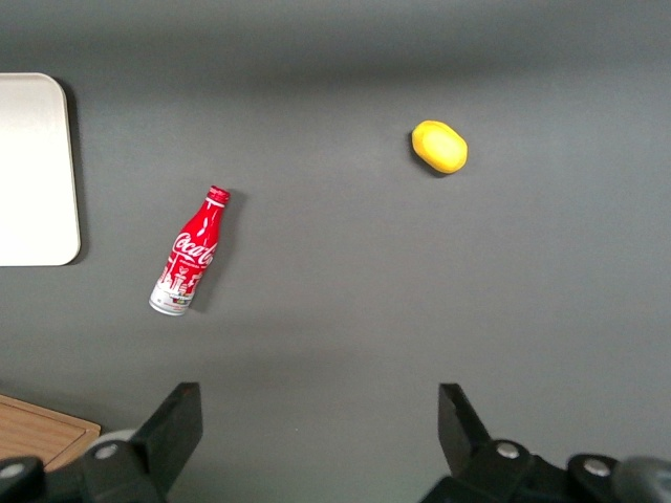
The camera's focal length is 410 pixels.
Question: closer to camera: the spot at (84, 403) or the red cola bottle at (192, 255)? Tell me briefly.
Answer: The red cola bottle at (192, 255) is nearer the lens.

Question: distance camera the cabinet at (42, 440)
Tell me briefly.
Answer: Looks like 572 mm.

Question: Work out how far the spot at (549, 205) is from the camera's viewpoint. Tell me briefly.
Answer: Roughly 579 mm from the viewpoint.

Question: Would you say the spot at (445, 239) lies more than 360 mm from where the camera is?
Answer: yep

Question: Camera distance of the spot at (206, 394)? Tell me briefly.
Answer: Its depth is about 618 mm.

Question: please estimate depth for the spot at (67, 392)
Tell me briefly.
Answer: Around 624 mm.

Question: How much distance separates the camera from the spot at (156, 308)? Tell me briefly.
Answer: Somewhere near 557 mm.

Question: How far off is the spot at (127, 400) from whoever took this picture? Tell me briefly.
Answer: Looks like 622 mm.

